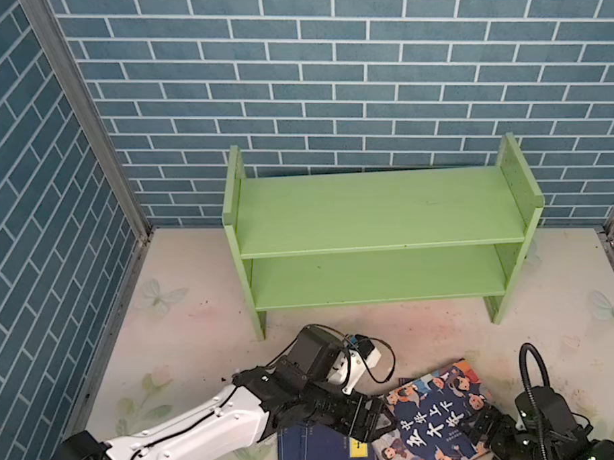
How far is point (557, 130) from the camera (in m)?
1.07
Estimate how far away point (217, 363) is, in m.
1.01
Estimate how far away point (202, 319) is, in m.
1.08
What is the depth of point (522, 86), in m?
1.00
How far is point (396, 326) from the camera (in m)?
1.05
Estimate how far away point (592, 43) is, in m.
0.94
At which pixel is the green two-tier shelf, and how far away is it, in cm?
(312, 241), 82.9 cm
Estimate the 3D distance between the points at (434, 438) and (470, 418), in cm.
7.5
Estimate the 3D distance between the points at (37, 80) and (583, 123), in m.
1.08
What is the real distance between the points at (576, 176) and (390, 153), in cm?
44.4
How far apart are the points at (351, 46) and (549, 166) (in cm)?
53.1
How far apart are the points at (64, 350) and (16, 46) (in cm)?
54.8
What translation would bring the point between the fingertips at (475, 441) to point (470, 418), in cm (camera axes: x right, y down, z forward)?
-1.8, -5.1, -3.7
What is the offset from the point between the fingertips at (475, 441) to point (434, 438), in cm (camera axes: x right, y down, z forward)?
-7.4, -0.9, -1.0
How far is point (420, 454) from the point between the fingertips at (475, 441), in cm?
10.4
